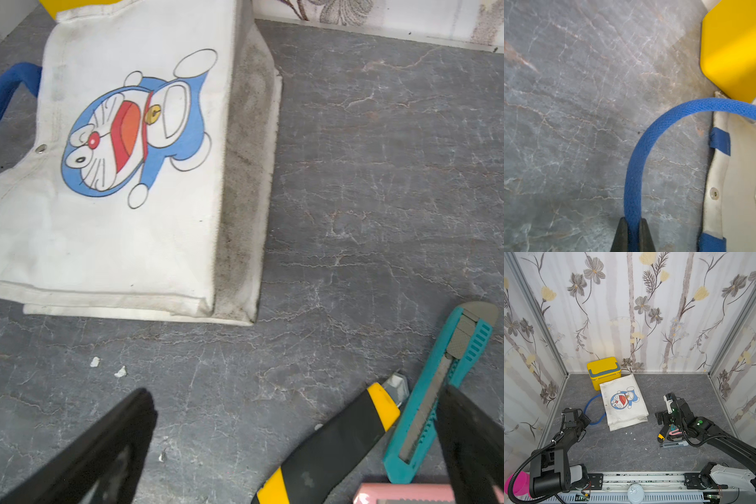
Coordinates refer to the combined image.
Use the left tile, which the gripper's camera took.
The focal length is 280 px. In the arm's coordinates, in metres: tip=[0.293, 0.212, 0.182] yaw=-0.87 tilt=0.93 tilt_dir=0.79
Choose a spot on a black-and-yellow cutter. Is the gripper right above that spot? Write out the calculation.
Black-and-yellow cutter: pixel (334, 441)
Going straight down, the gripper lands at: (311, 401)
Gap right in the picture ≈ 0.018 m
Gap up in the picture ≈ -0.027 m
Picture right, in the arm's axes = (cos(yaw), sin(yaw)) = (cos(-0.87), sin(-0.87)) = (0.645, -0.764)
Picture up, in the arm's axes = (-sin(yaw), cos(yaw)) = (0.764, 0.645)
Move = gap right × picture right + gap up × picture up = 0.018 × (0.645, -0.764) + (-0.027) × (0.764, 0.645) = (-0.009, -0.031) m
Target = tip + move = (0.293, 0.212) + (-0.009, -0.031) = (0.284, 0.181) m
Length of the move = √((-0.009)² + (-0.031)²) = 0.032 m
Lined up (within 0.02 m)? 0.032 ≥ 0.02, so no
